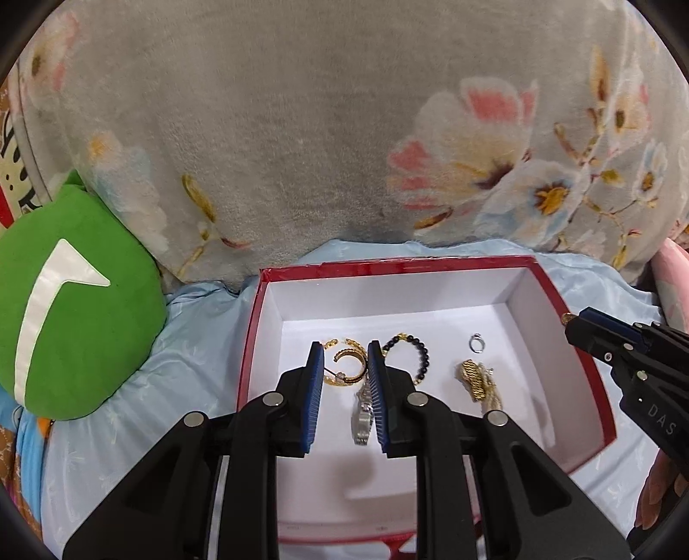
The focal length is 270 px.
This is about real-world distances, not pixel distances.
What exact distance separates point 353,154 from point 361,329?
19.9 cm

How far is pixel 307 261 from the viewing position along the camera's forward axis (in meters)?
0.34

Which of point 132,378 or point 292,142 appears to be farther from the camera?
point 132,378

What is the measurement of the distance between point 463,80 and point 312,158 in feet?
0.57

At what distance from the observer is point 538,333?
260 mm

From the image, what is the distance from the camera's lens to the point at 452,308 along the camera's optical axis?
1.082 feet

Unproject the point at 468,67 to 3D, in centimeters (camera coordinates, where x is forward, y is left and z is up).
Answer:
(16.7, -11.6, 19.8)

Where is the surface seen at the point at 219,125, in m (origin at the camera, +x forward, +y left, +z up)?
(0.203, 0.119, 0.148)

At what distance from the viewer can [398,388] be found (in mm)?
86

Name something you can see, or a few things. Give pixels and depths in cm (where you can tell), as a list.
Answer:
- grey floral blanket (300, 129): 22.3 cm
- gold hoop earring (349, 365)
- green plush cushion (77, 322)

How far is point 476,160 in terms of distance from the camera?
0.25 m

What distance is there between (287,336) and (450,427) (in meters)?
0.27

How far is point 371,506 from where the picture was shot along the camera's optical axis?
0.17 m

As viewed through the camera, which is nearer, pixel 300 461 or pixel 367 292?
pixel 300 461

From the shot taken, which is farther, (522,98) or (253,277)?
(253,277)

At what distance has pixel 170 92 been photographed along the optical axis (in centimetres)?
16.1

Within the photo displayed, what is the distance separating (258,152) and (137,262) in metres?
0.23

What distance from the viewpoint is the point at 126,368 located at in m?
0.25
